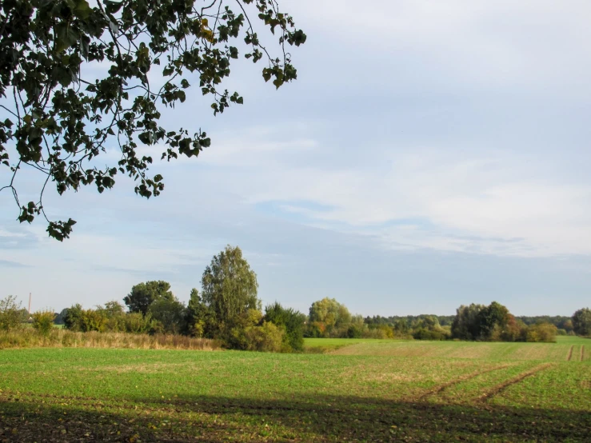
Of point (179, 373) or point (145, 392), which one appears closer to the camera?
point (145, 392)

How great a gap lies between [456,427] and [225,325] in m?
40.2

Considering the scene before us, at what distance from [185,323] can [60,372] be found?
1222 inches

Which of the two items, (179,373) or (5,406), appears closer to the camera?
(5,406)

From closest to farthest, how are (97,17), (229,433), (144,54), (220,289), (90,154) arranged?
(97,17) < (144,54) < (90,154) < (229,433) < (220,289)

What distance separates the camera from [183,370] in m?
23.5

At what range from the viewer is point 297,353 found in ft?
160

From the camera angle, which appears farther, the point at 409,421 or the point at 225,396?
the point at 225,396

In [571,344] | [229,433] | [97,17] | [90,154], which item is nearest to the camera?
[97,17]

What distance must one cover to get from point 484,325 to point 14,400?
7644 centimetres

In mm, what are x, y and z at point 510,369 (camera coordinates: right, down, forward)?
(12401, 8505, 27781)

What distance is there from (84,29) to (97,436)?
6.78 m

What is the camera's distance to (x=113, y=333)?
143 feet

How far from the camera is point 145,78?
6746mm

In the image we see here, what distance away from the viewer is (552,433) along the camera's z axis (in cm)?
1000

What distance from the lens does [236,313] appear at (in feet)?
161

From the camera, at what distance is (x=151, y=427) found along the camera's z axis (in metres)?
8.69

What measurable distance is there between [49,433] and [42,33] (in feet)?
21.5

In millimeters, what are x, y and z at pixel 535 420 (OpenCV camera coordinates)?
(5807, 4810, 11664)

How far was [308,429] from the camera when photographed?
31.5 feet

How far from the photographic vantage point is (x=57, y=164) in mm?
7051

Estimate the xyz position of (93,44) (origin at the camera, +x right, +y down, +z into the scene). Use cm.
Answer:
(-266, -234, 637)

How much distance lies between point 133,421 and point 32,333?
108 feet
